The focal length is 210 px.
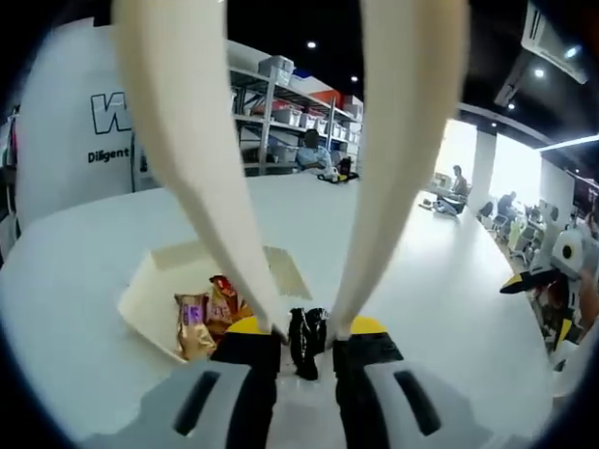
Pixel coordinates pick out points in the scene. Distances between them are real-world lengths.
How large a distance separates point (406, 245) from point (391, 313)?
243 mm

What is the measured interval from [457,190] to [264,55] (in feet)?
13.205

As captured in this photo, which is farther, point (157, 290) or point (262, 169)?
point (262, 169)

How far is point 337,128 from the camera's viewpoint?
3517mm

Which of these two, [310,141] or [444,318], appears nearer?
[444,318]

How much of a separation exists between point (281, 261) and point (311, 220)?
257mm

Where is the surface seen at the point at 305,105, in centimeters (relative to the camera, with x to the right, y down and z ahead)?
(9.2, -199.3, 301.6)

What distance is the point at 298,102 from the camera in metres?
2.867

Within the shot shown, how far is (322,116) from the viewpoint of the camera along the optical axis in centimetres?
331.0

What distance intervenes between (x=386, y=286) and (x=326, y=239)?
165 millimetres

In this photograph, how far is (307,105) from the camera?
3.011 metres

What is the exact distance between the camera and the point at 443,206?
0.781 meters

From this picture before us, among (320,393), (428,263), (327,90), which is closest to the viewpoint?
(320,393)

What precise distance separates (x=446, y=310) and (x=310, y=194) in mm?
630

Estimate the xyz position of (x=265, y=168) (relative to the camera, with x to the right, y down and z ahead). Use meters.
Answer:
(-0.421, -0.683, 2.410)

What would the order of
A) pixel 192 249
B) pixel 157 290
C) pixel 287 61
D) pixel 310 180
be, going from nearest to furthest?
pixel 157 290, pixel 192 249, pixel 310 180, pixel 287 61

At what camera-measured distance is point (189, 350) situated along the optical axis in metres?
0.119

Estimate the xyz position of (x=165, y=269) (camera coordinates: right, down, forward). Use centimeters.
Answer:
(-17.8, 5.9, 22.4)

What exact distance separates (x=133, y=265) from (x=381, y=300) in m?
0.364

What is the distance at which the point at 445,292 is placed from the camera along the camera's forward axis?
255 mm

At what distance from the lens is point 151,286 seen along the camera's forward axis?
0.182m

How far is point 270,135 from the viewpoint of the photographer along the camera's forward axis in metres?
2.765

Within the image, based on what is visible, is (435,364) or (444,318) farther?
(444,318)
